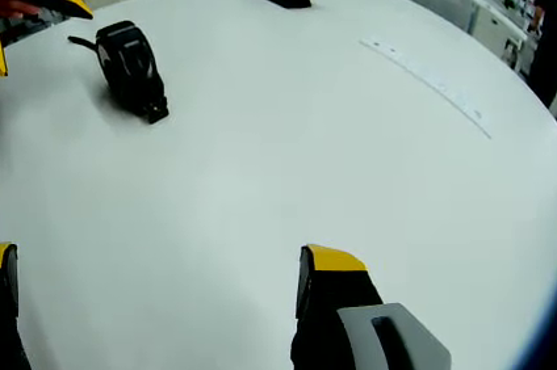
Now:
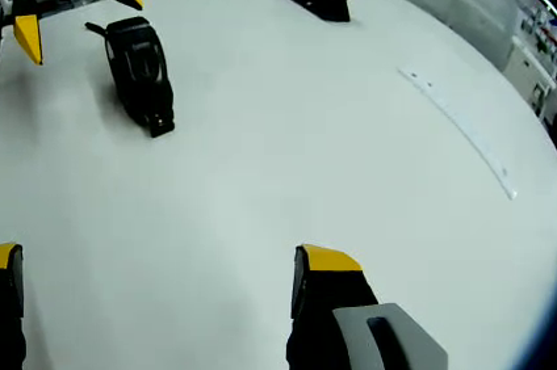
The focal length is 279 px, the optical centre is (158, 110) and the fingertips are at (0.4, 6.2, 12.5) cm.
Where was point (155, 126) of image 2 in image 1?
[152, 113]
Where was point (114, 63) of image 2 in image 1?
[108, 64]
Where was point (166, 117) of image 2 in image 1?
[161, 105]
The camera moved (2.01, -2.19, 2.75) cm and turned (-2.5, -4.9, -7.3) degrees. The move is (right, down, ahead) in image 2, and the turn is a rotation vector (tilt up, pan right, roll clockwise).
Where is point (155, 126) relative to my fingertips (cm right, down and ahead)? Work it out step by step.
In image 1: (152, 113)
Lens distortion: small
Without the rotation = (152, 113) rotated by (2.5, 4.9, 7.3) degrees = (176, 102)
Disparity in y = 102 - 126 = -24 px
Pixels from centre = 102 - 110 = -8 px
Depth = (focal length * move down - pixels from centre * move ahead) / disparity = (279 * (-2.19) - (-8) * 2.75) / (-24) = (-611.01 - (-22)) / (-24) = -589.01 / (-24) = 24.5 cm
Right of the camera = (x - centre x) * depth / focal length = (155 - 158) * 24.5 / 279 = -0.3 cm
Down from the camera = (y - centre y) * depth / focal length = (126 - 110) * 24.5 / 279 = 1.4 cm
Offset = (right, down, depth) - fingertips = (-0.3, 1.4, 24.5) - (0.4, 6.2, 12.5) = (-0.7, -4.8, 12.0) cm
Between the fingers? no
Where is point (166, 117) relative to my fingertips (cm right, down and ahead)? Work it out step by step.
In image 1: (161, 105)
Lens distortion: small
Without the rotation = (161, 105) rotated by (2.5, 4.9, 7.3) degrees = (186, 95)
Disparity in y = 95 - 117 = -22 px
Pixels from centre = 95 - 110 = -15 px
Depth = (focal length * move down - pixels from centre * move ahead) / disparity = (279 * (-2.19) - (-15) * 2.75) / (-22) = (-611.01 - (-41.25)) / (-22) = -569.76 / (-22) = 25.9 cm
Right of the camera = (x - centre x) * depth / focal length = (166 - 158) * 25.9 / 279 = 0.7 cm
Down from the camera = (y - centre y) * depth / focal length = (117 - 110) * 25.9 / 279 = 0.6 cm
Offset = (right, down, depth) - fingertips = (0.7, 0.6, 25.9) - (0.4, 6.2, 12.5) = (0.3, -5.6, 13.4) cm
Between the fingers? no
